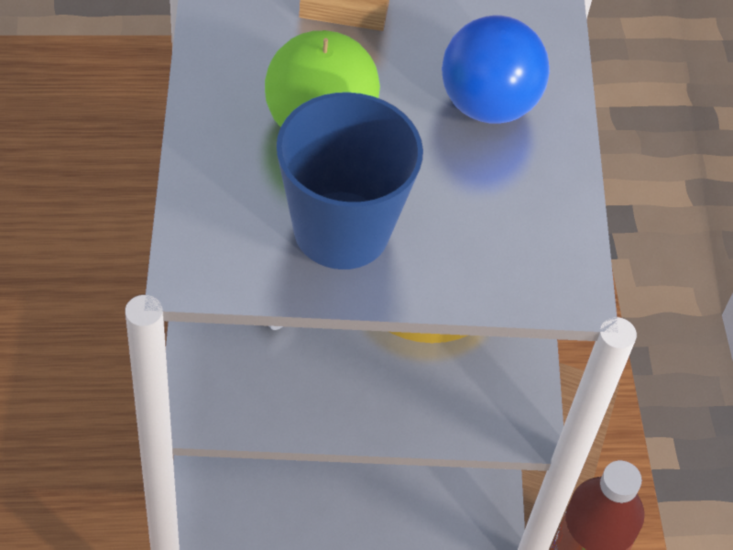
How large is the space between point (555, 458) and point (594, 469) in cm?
41.3

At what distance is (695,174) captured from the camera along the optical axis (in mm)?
2406

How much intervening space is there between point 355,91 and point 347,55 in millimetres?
22

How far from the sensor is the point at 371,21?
99.0 centimetres

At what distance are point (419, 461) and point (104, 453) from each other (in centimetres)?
45.4

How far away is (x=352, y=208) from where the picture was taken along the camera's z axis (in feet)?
2.683

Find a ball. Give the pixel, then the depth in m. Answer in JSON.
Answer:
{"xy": [495, 69], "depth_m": 0.907}

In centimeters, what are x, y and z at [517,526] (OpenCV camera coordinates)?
(11.6, 19.4, 116.6)

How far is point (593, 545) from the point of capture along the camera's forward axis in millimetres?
1218

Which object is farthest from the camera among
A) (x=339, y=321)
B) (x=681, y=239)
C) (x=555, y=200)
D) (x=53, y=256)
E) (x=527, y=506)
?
(x=681, y=239)

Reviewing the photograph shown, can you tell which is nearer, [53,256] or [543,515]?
[543,515]

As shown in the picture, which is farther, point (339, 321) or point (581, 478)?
point (581, 478)

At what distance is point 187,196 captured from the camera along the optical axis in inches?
35.77

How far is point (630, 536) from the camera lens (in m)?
1.212

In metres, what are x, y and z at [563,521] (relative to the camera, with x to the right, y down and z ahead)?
(0.163, 0.204, 1.249)

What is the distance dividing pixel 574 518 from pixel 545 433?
219mm

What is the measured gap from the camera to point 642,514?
122.1cm

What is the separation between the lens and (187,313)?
2.832 feet
